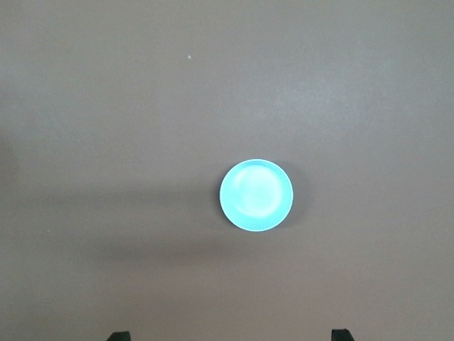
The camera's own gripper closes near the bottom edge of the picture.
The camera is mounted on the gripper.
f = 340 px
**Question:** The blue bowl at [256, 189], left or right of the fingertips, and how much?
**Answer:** right 1.9 cm

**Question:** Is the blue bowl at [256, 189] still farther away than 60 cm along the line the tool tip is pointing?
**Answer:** nope

